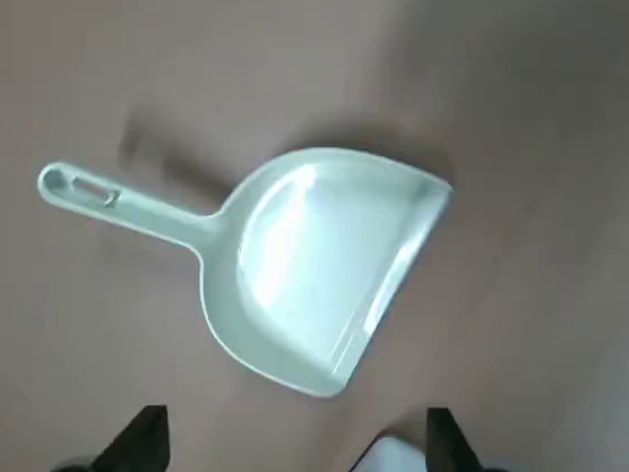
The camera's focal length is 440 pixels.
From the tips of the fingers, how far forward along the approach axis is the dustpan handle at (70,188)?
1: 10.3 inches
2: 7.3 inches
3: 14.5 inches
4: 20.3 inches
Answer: 2
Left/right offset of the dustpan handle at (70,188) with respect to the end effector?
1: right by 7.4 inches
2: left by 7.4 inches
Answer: 2
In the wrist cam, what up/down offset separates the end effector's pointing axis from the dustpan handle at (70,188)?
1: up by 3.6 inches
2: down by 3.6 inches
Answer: 1
